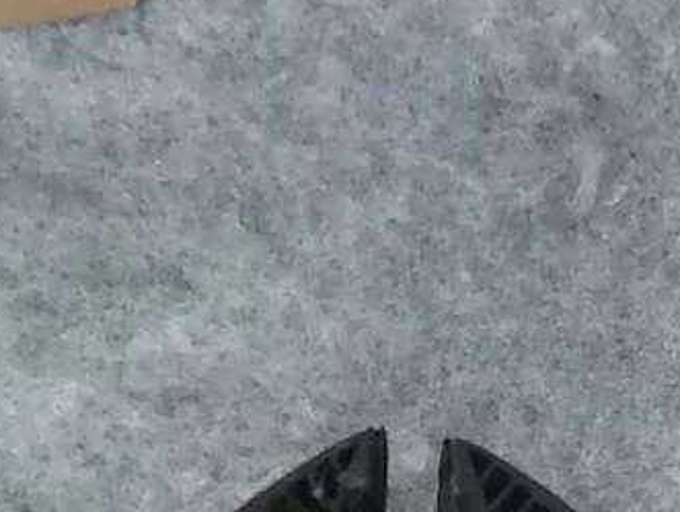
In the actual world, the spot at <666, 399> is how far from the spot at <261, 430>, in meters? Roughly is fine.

0.09

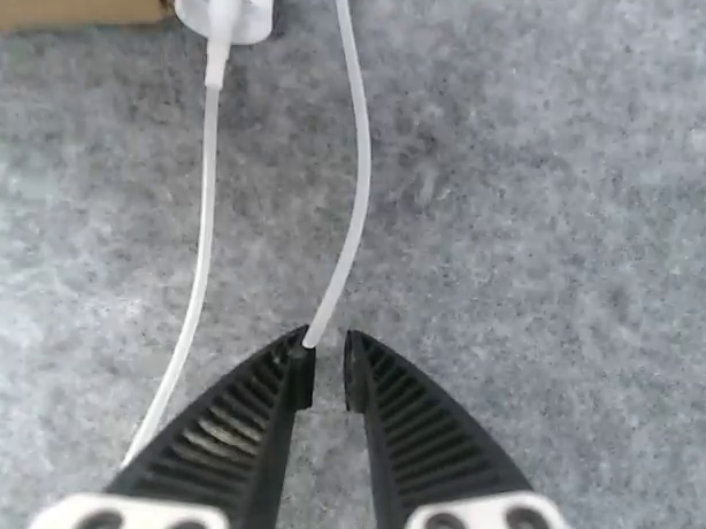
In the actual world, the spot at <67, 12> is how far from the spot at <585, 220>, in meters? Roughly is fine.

0.15

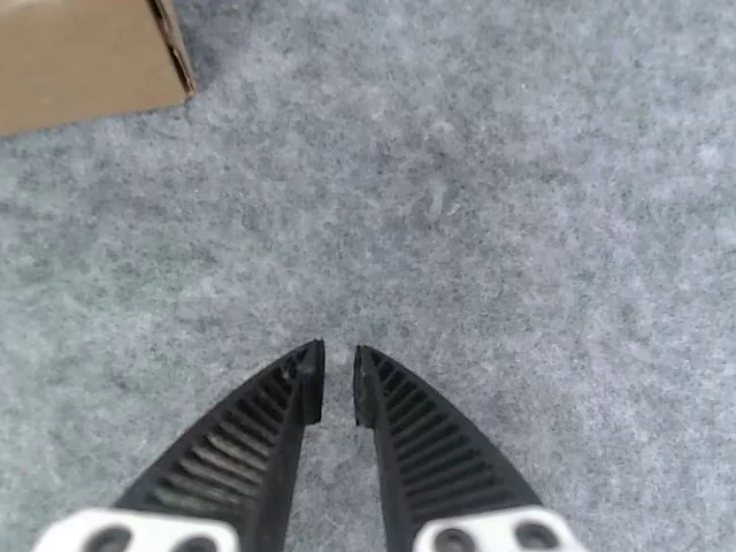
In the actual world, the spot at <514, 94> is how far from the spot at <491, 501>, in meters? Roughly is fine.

0.18

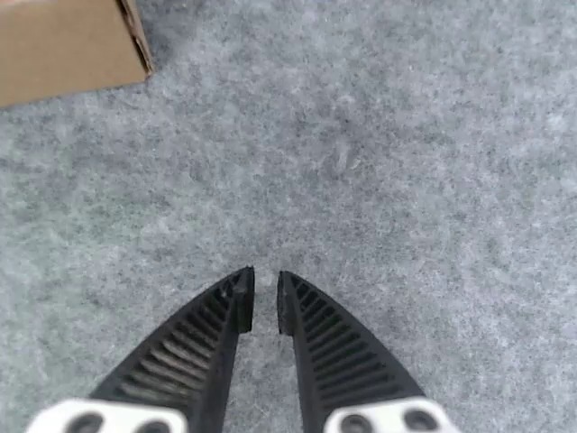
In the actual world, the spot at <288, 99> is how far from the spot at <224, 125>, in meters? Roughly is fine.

0.04

